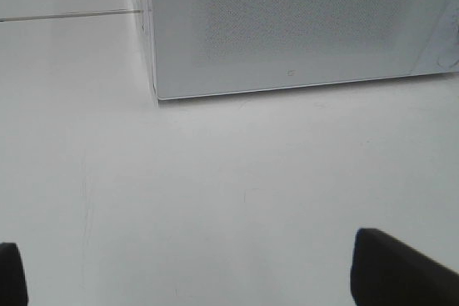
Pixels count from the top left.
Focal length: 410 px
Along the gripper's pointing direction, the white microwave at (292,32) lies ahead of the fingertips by 0.399 m.
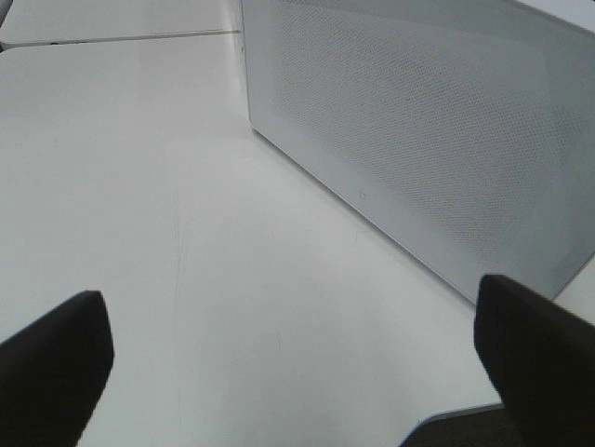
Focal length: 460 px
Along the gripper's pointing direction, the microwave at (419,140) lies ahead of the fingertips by 0.235 m.
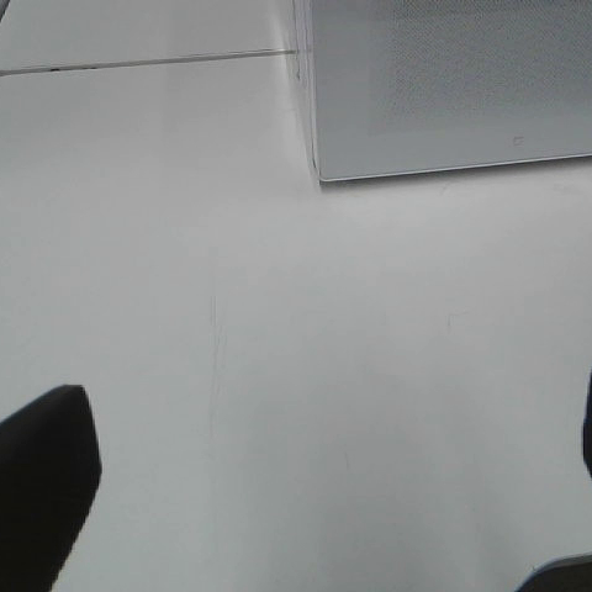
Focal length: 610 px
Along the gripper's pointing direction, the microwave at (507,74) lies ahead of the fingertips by 0.369 m.
